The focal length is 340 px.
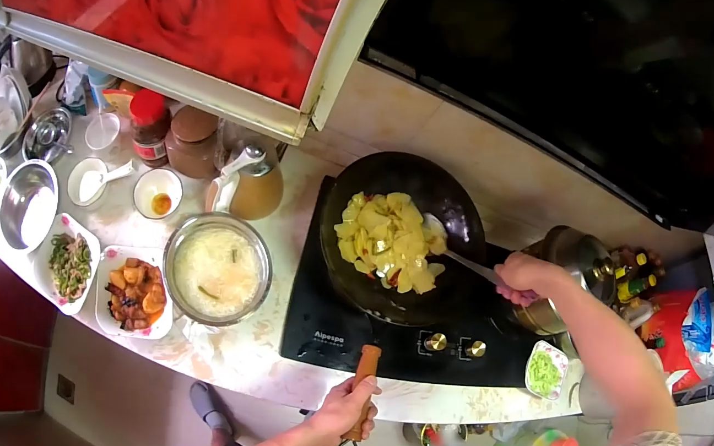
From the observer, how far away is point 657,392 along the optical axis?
8.10 inches

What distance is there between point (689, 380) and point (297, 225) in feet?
3.483

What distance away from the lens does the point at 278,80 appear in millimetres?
182

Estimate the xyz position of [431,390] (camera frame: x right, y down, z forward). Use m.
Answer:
(0.143, 0.363, 0.652)

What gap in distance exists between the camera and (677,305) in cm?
58.1

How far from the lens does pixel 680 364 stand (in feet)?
1.654

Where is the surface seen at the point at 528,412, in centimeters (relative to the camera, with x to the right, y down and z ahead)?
(39.5, 49.1, 67.2)

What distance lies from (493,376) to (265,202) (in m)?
0.730

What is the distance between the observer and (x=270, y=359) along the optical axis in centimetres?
60.1

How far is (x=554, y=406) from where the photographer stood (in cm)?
68.9

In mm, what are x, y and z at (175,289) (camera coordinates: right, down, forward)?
(-338, 125, 550)

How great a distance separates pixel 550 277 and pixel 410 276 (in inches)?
11.81

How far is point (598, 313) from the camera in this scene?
300 millimetres

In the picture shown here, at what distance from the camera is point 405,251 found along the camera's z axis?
2.153ft

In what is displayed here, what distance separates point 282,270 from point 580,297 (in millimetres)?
528

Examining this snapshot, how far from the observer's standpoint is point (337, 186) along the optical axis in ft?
1.953

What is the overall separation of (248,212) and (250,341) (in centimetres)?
25.5
